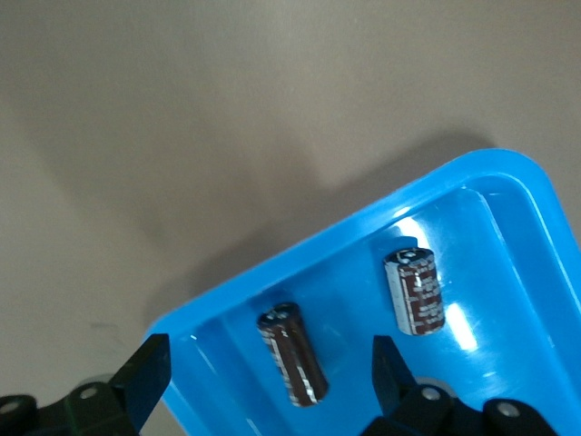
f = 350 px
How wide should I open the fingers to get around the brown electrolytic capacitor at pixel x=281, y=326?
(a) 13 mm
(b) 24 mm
(b)

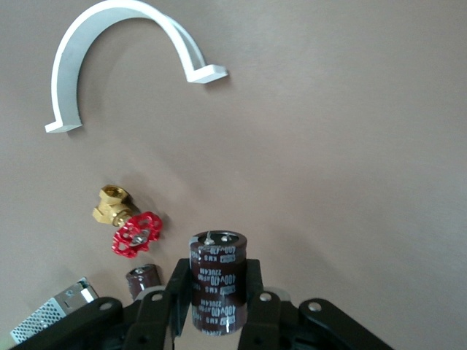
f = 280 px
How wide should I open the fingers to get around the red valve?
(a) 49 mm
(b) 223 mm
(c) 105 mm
(a)

